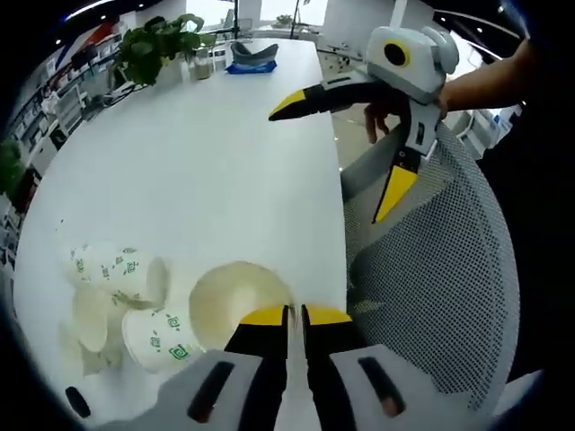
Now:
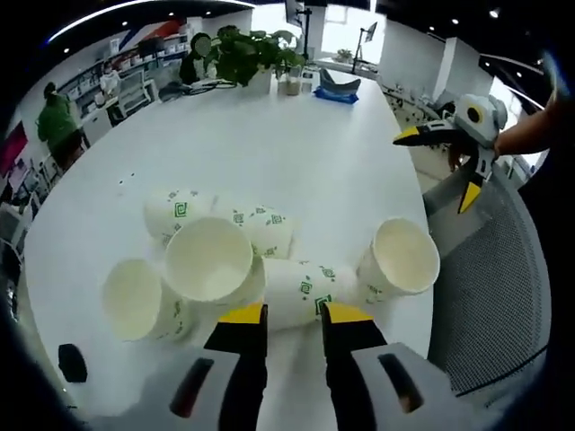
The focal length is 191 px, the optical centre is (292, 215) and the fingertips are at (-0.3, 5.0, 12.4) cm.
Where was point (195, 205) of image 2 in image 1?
[86, 259]
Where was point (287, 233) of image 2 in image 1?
[142, 278]
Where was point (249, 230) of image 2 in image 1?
[115, 281]
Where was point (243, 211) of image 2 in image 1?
[107, 265]
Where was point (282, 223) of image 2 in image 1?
[135, 270]
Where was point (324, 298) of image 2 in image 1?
[177, 348]
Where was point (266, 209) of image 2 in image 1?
[125, 256]
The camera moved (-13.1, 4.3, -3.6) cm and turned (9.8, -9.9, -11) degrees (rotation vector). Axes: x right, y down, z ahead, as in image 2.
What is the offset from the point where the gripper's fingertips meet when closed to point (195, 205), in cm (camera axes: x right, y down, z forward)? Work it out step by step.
Same point in image 1: (86, 259)
Lens distortion: too large to triangulate
Depth by eye ~ 19.4 cm
Right of the camera ~ -10.8 cm
Down from the camera ~ -1.1 cm
From the fingertips = (right, down, depth) - fingertips = (-10.8, -1.1, 19.4) - (-0.3, 5.0, 12.4) = (-10.5, -6.1, 7.0) cm
If I closed now, would that point be between the fingertips? no
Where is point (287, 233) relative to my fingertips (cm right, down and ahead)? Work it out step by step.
Same point in image 1: (142, 278)
Lens distortion: too large to triangulate
Depth by eye ~ 18.7 cm
Right of the camera = (x - centre x) * depth / focal length = (287 - 292) * 18.7 / 191 = -0.5 cm
Down from the camera = (y - centre y) * depth / focal length = (233 - 215) * 18.7 / 191 = 1.8 cm
From the fingertips = (right, down, depth) - fingertips = (-0.5, 1.8, 18.7) - (-0.3, 5.0, 12.4) = (-0.2, -3.2, 6.3) cm
If I closed now, would that point be between the fingertips? no
